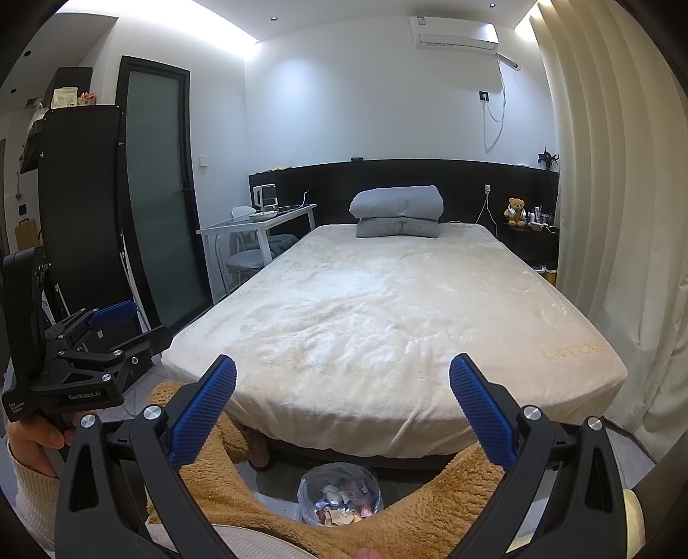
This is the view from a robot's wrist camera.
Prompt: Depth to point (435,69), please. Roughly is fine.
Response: I'd say 1.66 meters.

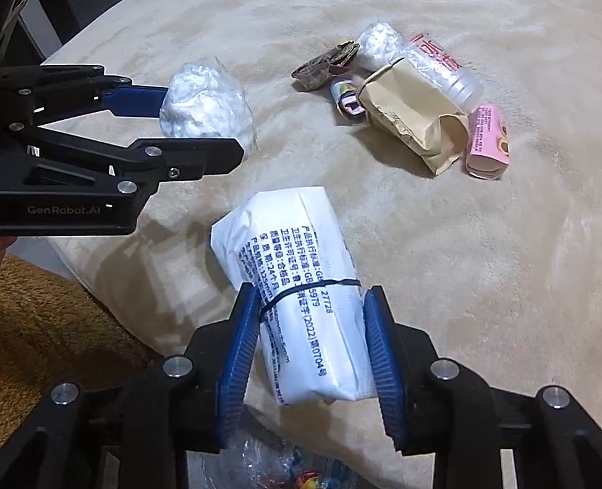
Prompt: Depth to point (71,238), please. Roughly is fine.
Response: I'd say 0.34 meters.

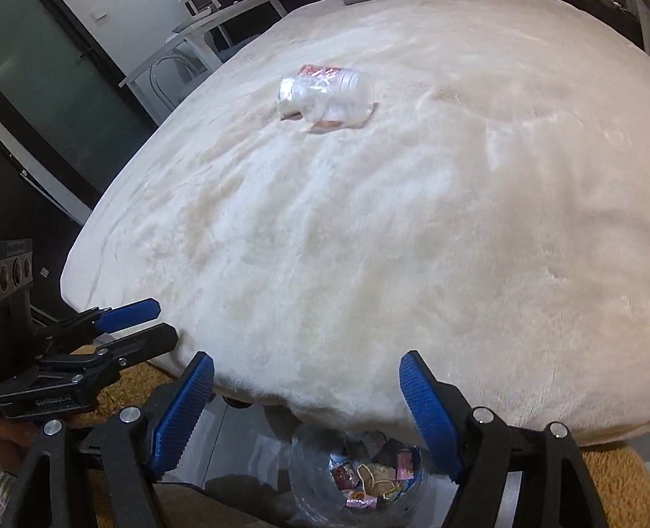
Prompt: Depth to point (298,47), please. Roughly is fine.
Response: I'd say 0.60 meters.

